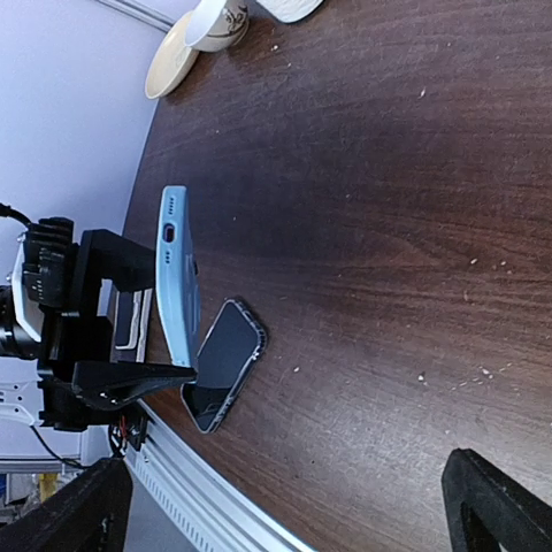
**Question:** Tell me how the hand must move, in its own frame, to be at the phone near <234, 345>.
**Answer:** 5.0 cm to the left, then 14.3 cm down, then 27.5 cm forward

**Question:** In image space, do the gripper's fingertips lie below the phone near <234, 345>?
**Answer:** Yes

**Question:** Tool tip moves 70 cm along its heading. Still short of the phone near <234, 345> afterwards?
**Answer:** No

